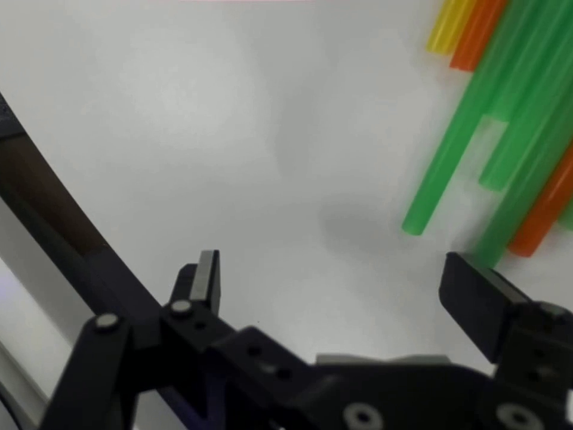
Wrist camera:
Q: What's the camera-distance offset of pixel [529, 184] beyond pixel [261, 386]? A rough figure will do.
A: 0.06 meters
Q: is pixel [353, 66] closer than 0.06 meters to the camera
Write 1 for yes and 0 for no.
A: 0
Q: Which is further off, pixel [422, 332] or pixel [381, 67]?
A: Pixel [422, 332]
